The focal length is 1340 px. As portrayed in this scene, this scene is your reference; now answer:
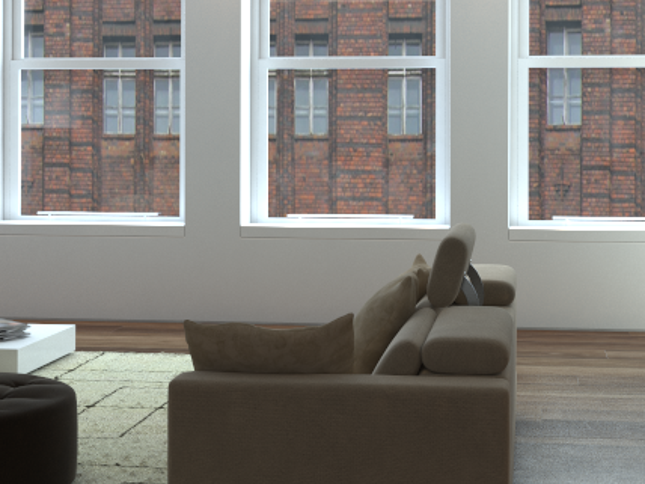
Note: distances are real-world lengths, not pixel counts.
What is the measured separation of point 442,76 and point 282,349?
5.57 metres

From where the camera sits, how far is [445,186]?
937 centimetres

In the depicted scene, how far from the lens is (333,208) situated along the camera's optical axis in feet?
31.2

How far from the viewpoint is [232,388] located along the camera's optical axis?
156 inches

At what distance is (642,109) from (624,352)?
192 centimetres

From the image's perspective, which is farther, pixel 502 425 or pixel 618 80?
pixel 618 80

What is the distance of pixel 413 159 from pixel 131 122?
6.76ft

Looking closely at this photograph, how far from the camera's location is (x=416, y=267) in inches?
222

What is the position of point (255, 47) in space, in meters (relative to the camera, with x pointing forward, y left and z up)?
(9.50, 0.48, 1.39)

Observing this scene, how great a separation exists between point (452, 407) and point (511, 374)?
0.64 meters

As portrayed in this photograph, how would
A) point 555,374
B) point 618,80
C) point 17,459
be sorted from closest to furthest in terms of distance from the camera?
point 17,459
point 555,374
point 618,80

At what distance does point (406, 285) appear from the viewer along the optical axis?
4.67 m

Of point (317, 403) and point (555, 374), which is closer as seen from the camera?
point (317, 403)

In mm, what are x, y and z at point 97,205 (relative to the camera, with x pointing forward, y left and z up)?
(9767, 1631, 267)

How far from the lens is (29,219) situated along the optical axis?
388 inches

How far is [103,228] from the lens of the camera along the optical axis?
943cm

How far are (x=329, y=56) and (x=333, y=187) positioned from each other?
935 millimetres

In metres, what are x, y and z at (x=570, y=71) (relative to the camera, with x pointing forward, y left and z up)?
(9.17, -1.72, 1.18)

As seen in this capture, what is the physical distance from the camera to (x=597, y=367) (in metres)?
7.59

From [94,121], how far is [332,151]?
1.76 metres

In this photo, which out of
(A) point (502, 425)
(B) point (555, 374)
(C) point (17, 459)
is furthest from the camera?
(B) point (555, 374)

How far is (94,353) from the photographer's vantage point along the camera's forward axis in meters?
7.99
